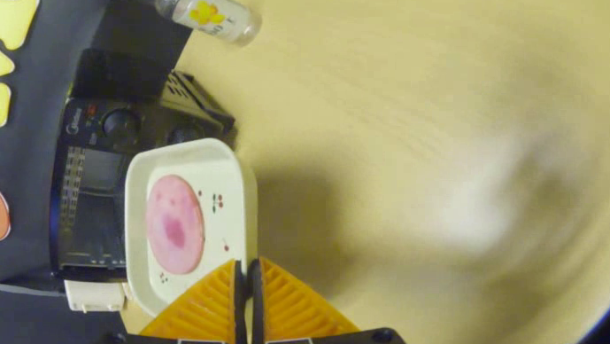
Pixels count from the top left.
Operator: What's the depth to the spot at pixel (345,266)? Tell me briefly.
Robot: Approximately 8.9 inches.
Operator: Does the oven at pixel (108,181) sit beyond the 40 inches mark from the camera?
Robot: No.
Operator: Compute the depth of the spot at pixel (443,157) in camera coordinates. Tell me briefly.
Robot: I'd say 7.3 inches.
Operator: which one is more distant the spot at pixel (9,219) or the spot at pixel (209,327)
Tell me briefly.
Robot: The spot at pixel (9,219) sits farther back.
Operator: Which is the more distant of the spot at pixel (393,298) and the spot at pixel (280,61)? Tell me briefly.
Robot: The spot at pixel (280,61) is more distant.
